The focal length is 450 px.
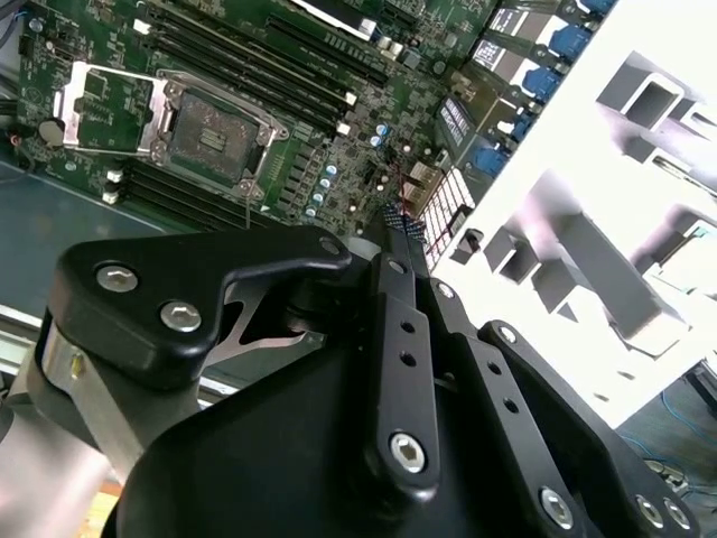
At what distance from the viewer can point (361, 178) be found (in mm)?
356

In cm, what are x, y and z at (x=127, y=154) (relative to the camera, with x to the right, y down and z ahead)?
(-17.7, -8.7, 34.2)

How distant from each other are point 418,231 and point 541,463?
0.325ft

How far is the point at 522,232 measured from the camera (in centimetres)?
39.4

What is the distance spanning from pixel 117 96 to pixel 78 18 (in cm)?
5.3

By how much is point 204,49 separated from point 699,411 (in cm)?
210.1

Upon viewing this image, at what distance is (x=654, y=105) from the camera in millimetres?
304

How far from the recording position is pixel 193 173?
1.167ft

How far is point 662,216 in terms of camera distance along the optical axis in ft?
1.25

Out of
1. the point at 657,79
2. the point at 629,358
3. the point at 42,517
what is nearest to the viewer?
the point at 657,79

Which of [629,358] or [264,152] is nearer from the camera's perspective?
[264,152]

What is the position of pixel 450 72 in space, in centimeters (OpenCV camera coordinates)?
(6.5, -13.4, 30.6)

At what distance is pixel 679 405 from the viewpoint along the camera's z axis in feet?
5.48

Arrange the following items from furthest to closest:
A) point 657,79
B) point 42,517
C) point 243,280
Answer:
point 42,517
point 657,79
point 243,280

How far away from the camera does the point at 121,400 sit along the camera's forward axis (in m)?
0.07

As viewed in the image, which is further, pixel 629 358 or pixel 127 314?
pixel 629 358

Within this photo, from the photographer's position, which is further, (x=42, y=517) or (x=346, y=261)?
(x=42, y=517)

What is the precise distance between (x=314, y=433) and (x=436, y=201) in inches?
10.21

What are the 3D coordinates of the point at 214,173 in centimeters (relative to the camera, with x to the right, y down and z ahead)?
(-11.3, -7.5, 35.4)

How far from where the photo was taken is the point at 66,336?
0.07 metres

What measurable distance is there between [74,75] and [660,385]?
615 millimetres

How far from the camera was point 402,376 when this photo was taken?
0.08 metres

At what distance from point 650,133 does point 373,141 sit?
0.710 ft
